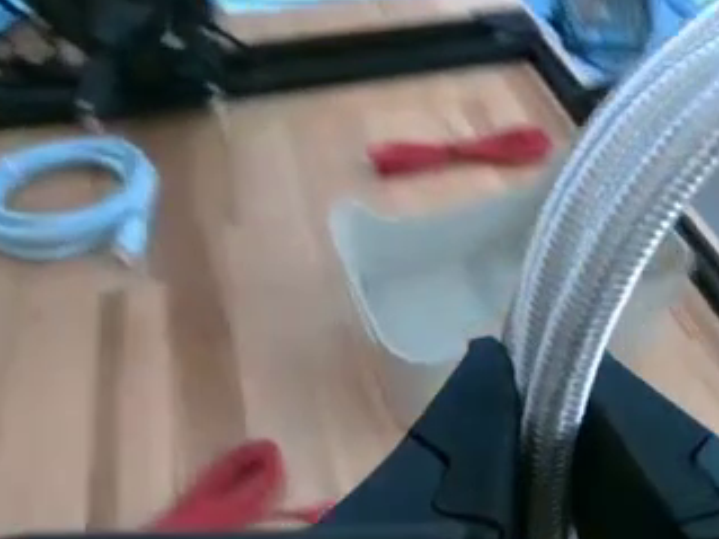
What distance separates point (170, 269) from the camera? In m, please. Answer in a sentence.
I'd say 0.546 m.

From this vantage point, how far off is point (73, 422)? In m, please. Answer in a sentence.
It's 0.461 m away.

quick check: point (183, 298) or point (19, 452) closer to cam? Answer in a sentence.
I'd say point (19, 452).

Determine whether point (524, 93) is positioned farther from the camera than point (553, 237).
yes

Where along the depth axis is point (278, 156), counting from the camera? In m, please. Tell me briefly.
Maybe 0.633 m.

